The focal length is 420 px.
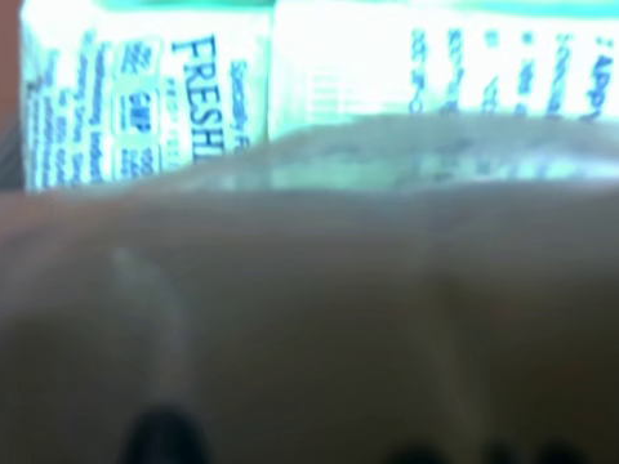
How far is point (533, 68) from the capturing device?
99 mm

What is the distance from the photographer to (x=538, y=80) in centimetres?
9.9

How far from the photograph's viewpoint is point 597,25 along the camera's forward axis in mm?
98

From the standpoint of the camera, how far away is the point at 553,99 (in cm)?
10.0

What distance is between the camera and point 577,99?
9.9 centimetres

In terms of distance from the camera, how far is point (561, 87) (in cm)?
9.9
